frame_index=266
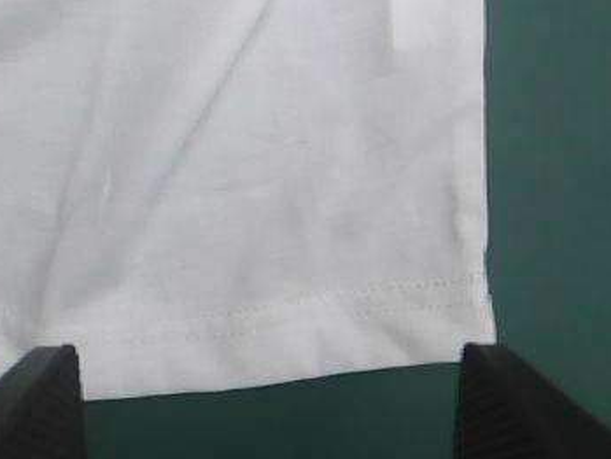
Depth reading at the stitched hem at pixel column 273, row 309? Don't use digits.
Twenty-four centimetres
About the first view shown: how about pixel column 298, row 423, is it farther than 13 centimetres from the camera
Yep
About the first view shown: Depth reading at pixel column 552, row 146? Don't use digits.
Twenty-four centimetres
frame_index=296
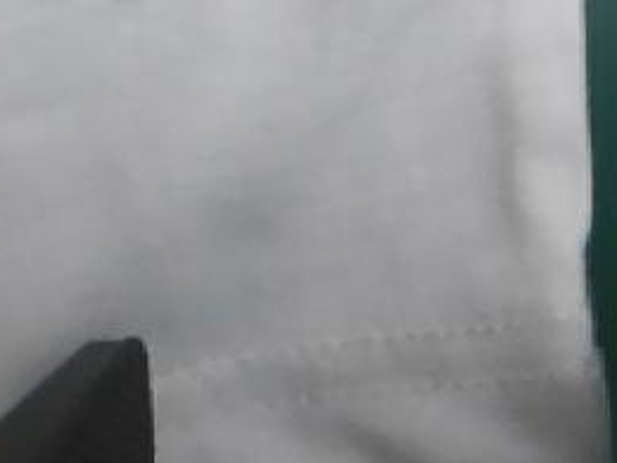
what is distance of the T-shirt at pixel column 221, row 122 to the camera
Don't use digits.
Thirteen centimetres
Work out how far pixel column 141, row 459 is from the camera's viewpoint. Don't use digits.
Twelve centimetres
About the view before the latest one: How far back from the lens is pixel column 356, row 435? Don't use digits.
Twenty-five centimetres
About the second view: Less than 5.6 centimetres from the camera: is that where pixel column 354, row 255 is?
Nope
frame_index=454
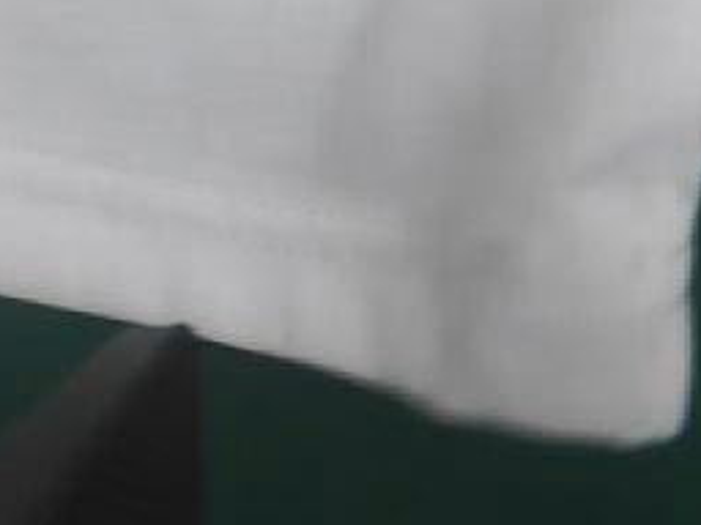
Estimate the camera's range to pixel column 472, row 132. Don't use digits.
Nineteen centimetres
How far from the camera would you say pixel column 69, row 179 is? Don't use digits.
Twenty centimetres
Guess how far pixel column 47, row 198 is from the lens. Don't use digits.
Twenty centimetres
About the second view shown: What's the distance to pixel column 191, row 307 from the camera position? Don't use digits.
Fourteen centimetres
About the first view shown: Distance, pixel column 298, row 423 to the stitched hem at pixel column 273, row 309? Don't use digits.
Four centimetres
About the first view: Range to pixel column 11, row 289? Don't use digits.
Twenty-four centimetres
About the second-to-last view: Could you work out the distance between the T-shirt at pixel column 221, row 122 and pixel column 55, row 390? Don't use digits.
Four centimetres
